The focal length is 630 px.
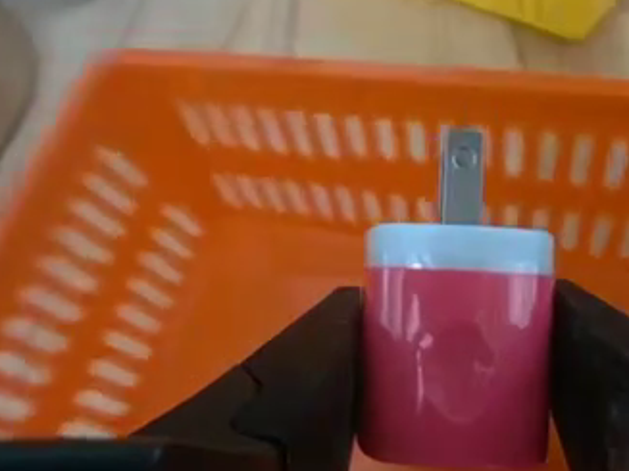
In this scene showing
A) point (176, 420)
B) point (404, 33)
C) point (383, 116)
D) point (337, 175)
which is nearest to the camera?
point (176, 420)

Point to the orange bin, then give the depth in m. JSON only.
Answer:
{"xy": [145, 250], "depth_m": 0.162}

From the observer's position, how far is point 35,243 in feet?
0.451

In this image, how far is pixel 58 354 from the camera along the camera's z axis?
144 mm

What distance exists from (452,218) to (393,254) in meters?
0.013

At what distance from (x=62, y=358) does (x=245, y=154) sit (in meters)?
0.063

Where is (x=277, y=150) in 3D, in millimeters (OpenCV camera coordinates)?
(-9, -21, 158)

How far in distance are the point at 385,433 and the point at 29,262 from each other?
0.284 feet

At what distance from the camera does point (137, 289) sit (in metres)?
0.161

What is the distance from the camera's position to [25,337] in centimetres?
13.8

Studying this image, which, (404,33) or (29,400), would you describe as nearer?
(29,400)

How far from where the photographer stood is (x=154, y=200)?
16.2 cm

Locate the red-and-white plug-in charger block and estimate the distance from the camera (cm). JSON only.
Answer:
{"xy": [456, 337], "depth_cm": 8.5}

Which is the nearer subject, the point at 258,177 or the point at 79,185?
the point at 79,185

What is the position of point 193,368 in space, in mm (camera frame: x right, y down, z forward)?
(-31, 34, 170)

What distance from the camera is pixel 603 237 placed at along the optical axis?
14.0 cm

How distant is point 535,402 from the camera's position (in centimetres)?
8.7

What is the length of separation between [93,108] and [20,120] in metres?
0.117

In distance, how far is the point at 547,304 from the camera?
88 millimetres
